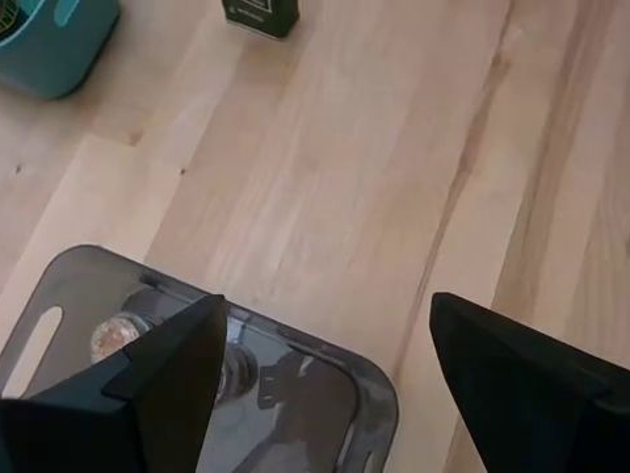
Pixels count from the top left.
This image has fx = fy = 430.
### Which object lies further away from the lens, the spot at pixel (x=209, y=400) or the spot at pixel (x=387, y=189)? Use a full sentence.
Out of the spot at pixel (x=209, y=400) and the spot at pixel (x=387, y=189), the one further from the camera is the spot at pixel (x=387, y=189).

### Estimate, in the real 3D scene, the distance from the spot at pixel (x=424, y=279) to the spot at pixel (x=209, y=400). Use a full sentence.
The distance from the spot at pixel (x=424, y=279) to the spot at pixel (x=209, y=400) is 22.2 cm.

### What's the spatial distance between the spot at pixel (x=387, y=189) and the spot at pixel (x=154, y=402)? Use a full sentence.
A string stretched from the spot at pixel (x=387, y=189) to the spot at pixel (x=154, y=402) would measure 26.4 cm.

